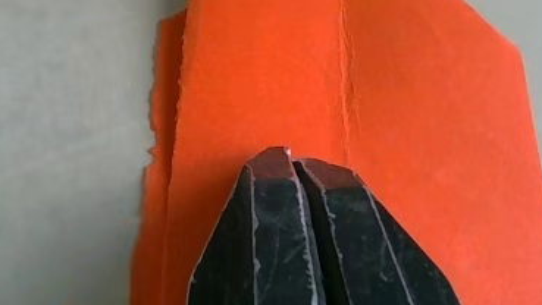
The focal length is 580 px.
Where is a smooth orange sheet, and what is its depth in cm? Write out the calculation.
Location: (329, 50)
Edge pixels: (155, 116), (532, 124)
Span in pixels = √((532 - 155)² + (124 - 116)²) = 377 px
Physical span ≈ 8.4 cm
Depth = focal length × physical span / span in pixels = 580 × 8.4 / 377 = 12.9 cm
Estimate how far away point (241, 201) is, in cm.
7.6
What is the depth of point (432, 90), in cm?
12.9
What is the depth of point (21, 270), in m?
0.10
